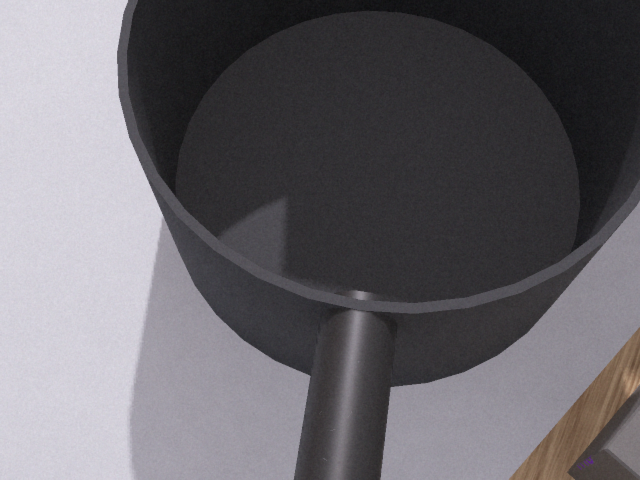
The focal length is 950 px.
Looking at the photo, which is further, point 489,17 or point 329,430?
point 489,17

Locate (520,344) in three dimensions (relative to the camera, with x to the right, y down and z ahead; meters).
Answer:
(0.074, 0.039, 0.353)

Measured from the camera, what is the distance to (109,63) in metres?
0.40

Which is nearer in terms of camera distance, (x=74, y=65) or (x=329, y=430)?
(x=329, y=430)

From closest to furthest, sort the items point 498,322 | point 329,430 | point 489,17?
point 329,430 → point 498,322 → point 489,17

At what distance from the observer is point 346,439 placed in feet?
0.78

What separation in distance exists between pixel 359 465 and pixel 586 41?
189 mm

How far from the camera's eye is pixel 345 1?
39.6cm

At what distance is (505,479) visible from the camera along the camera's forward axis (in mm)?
334

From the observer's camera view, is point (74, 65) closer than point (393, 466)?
No

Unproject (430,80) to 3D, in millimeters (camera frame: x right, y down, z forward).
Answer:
(45, -66, 391)

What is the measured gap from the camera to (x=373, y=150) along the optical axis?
378 mm

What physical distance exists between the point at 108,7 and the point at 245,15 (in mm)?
71

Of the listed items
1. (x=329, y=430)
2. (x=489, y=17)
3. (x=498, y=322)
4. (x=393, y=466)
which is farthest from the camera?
(x=489, y=17)

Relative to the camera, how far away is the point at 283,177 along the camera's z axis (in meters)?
0.37

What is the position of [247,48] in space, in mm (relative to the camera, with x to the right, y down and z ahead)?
(-30, -80, 395)

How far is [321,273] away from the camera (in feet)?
1.18

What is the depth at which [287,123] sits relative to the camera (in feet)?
1.26

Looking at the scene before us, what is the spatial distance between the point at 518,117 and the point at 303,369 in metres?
0.14

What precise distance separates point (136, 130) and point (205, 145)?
0.10m

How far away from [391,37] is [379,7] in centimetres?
1.4

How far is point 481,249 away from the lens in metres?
0.36

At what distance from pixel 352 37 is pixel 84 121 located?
0.381 ft
